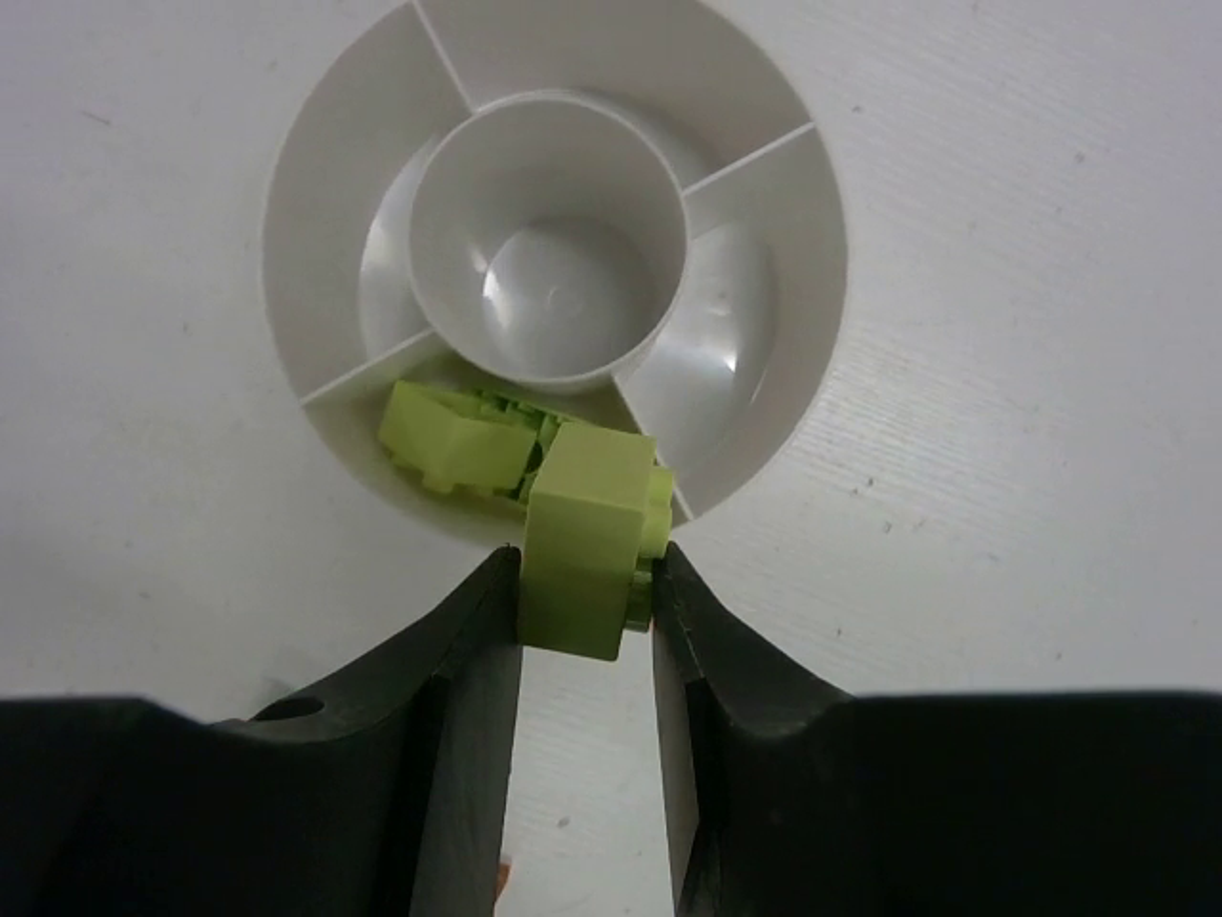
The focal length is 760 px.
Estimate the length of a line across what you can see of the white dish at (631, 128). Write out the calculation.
Actual size ≈ 14.6 cm
Opposite edges: (264, 258), (846, 258)
Apparent size = 846 − 264 = 582 px
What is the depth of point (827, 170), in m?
0.187
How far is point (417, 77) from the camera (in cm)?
20.1
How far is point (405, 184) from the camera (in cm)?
25.2
